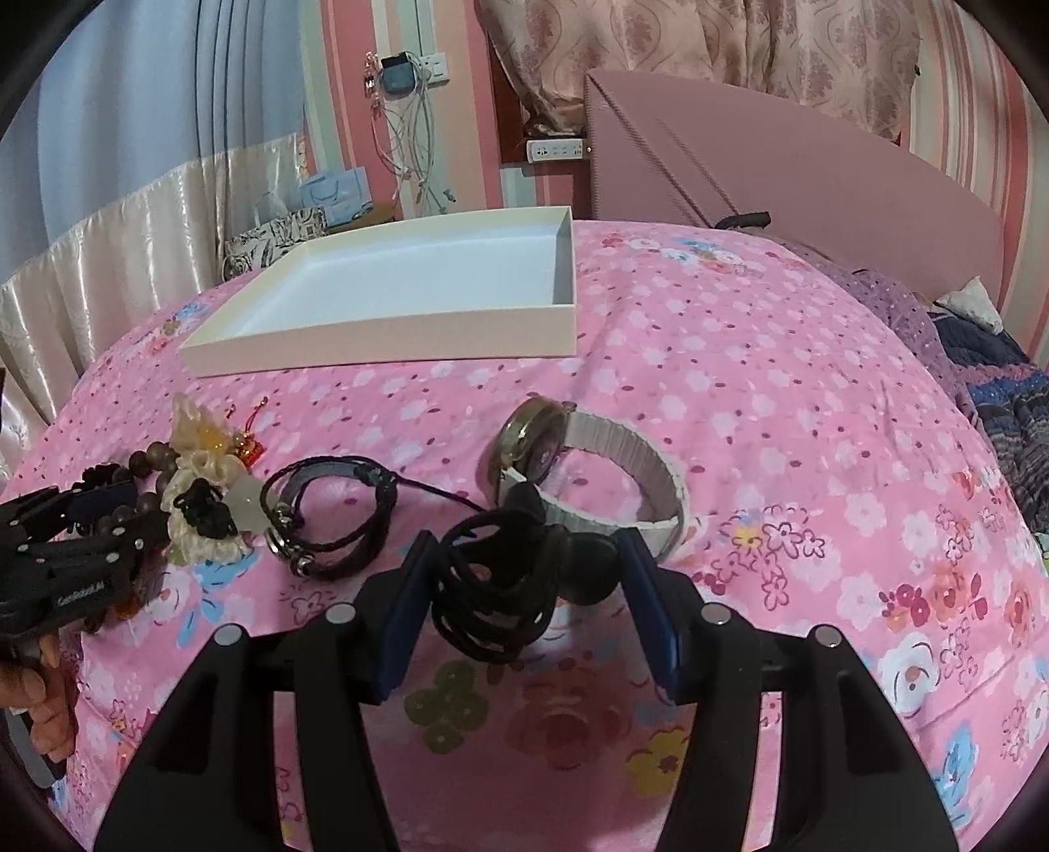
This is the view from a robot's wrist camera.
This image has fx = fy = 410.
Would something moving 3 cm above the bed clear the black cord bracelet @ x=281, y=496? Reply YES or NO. YES
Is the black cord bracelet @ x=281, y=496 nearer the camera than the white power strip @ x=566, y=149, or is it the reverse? The black cord bracelet is in front.
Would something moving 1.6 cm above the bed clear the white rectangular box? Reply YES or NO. NO
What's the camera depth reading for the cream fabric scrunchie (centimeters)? About 14.9 cm from the camera.
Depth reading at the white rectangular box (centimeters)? Looks like 31.7 cm.
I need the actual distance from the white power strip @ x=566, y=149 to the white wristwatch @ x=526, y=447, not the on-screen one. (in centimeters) They're about 99.3 cm apart.
